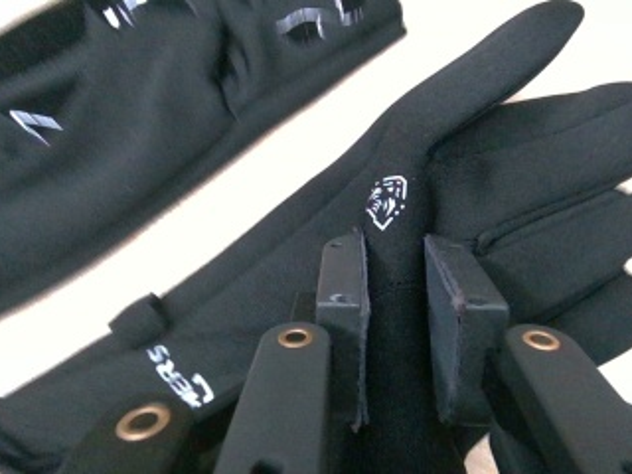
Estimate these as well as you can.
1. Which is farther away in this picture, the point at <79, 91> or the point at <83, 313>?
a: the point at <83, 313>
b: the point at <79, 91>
b
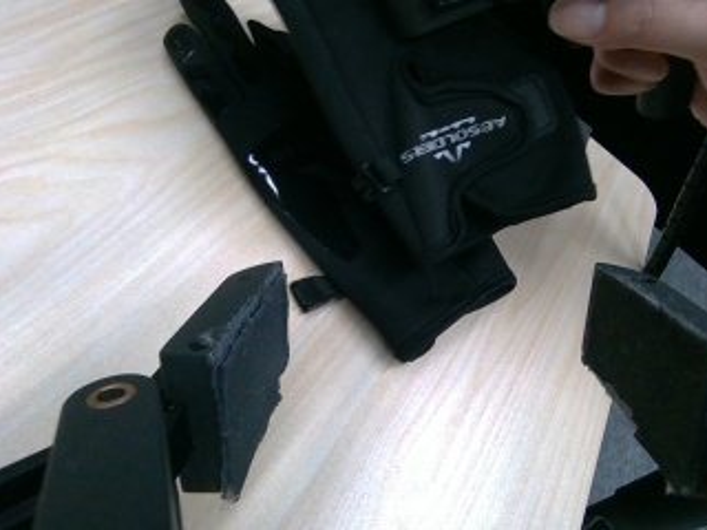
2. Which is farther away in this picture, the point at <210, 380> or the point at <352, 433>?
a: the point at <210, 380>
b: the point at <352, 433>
b
